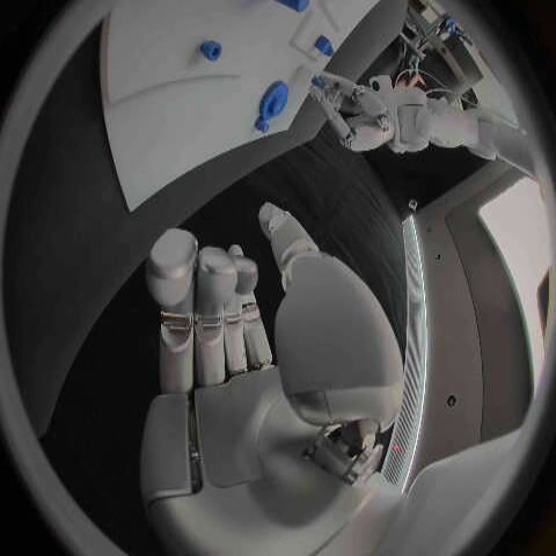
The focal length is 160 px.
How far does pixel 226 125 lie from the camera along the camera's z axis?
7.13 inches

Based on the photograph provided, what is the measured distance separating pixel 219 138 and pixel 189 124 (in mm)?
71

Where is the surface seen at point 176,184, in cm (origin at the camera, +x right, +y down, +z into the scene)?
(-15.3, -11.8, 20.2)

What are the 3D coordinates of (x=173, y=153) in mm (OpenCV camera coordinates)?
(-120, -119, 141)

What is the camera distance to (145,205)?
167 millimetres

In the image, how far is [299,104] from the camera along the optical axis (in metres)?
0.29

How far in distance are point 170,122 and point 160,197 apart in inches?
4.31

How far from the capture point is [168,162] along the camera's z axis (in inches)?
5.73

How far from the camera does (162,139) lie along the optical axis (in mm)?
113

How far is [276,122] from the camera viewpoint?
286 millimetres

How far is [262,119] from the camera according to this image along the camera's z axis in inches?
8.66

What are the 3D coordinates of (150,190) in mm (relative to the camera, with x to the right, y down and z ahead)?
(-155, -87, 147)

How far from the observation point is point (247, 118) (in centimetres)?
20.2

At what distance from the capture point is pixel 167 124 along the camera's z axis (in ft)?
0.34
